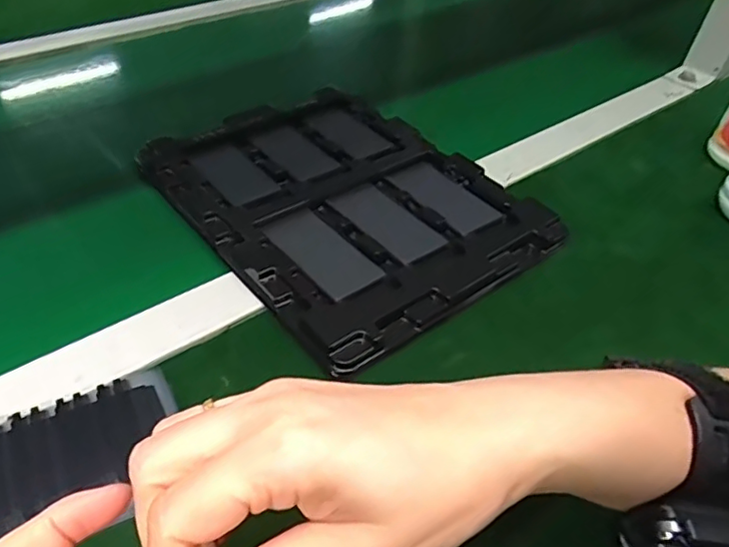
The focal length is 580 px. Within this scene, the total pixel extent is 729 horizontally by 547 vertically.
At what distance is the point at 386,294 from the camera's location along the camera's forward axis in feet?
1.22

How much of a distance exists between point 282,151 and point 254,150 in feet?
0.08

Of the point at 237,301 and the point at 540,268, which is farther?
the point at 540,268

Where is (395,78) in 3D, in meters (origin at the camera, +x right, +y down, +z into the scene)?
(0.061, -0.397, 1.201)

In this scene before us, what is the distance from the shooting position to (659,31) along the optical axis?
34.59 inches

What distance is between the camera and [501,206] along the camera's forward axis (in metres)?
0.46

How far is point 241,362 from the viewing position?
34.4cm

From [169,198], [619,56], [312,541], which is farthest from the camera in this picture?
[619,56]

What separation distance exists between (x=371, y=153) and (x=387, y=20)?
0.71 metres

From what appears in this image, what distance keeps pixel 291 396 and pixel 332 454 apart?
23 mm

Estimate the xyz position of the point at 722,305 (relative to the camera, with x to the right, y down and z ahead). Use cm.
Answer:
(25.1, 2.2, 43.4)

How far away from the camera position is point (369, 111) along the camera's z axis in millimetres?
558

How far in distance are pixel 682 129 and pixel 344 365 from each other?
473 millimetres

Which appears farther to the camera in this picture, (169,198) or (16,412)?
(169,198)

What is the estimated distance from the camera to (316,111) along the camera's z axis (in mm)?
558

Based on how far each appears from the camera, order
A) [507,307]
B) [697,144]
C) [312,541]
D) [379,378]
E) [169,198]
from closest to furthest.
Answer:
[312,541]
[379,378]
[507,307]
[169,198]
[697,144]

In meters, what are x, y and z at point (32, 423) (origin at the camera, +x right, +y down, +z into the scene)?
(-0.170, 0.077, 0.286)

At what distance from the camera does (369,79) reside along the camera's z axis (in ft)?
3.93

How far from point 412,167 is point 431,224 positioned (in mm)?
82

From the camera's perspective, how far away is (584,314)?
0.41m

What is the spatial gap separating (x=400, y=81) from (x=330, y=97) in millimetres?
703

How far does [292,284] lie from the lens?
36.9 cm
